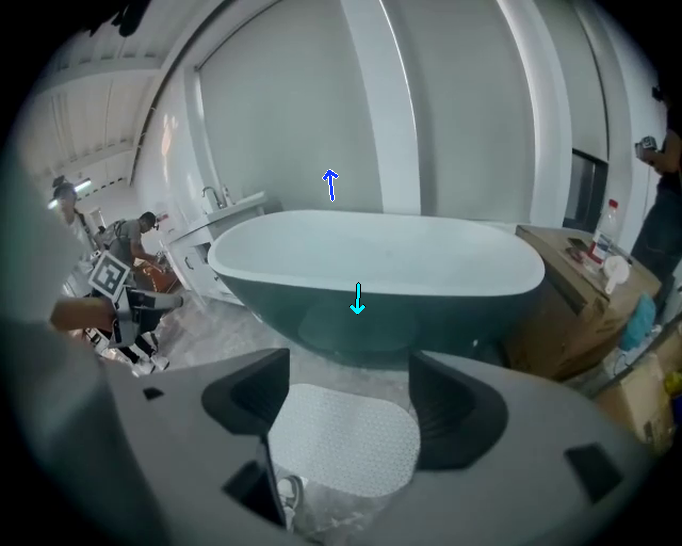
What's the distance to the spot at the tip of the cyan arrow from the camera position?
~37.3 cm
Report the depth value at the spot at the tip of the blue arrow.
~95.6 cm
